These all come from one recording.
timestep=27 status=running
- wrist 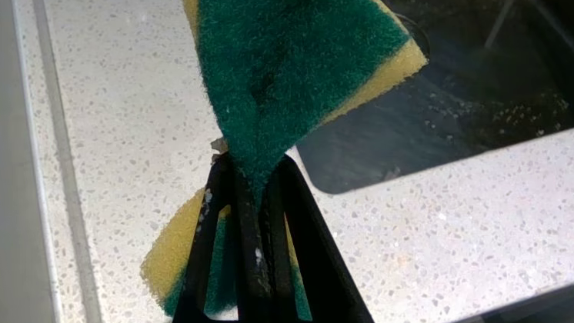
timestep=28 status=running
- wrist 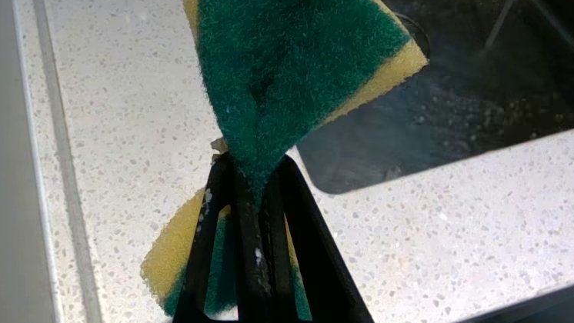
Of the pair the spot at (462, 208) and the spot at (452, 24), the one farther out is the spot at (452, 24).
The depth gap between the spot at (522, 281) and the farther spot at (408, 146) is 33.0 centimetres.
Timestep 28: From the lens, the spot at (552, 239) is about 34.6 centimetres away.
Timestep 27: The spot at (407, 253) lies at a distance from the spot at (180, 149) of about 16.9 centimetres.
